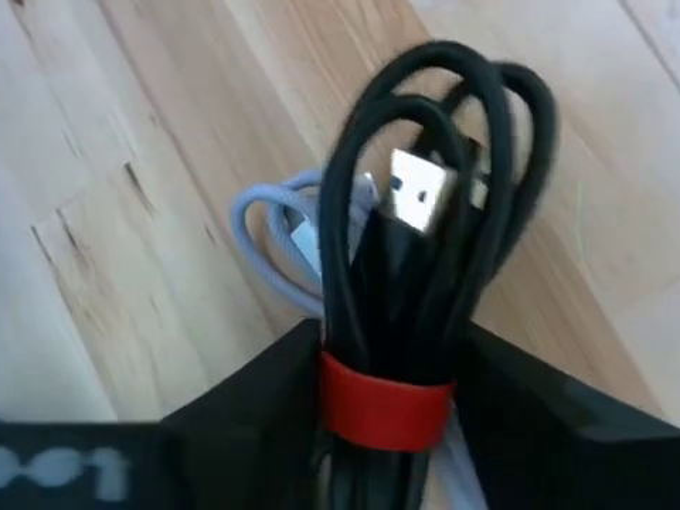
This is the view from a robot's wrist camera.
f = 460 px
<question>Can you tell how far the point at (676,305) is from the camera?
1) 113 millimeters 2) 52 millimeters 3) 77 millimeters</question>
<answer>1</answer>
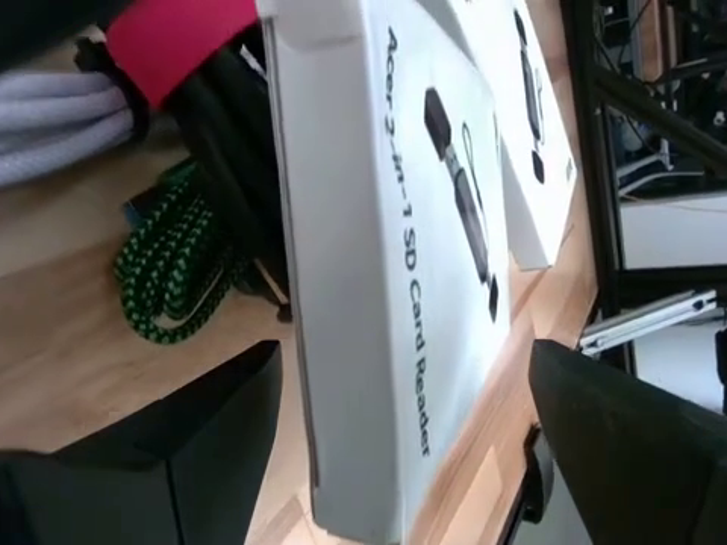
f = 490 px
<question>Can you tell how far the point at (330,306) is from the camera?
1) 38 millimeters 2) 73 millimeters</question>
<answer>2</answer>
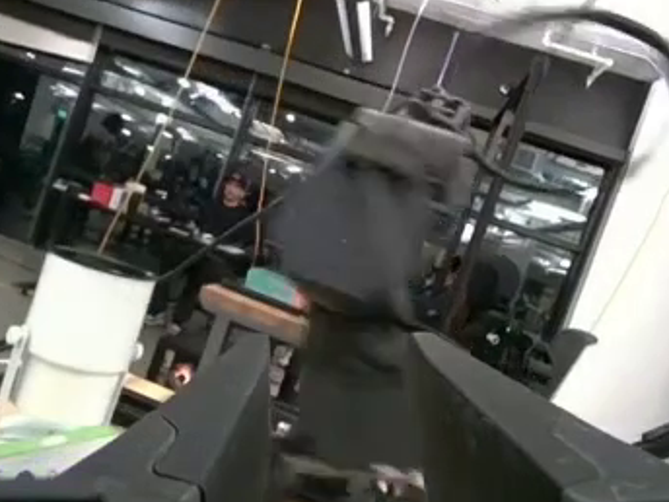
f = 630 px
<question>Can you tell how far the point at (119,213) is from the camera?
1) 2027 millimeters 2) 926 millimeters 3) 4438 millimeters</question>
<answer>3</answer>
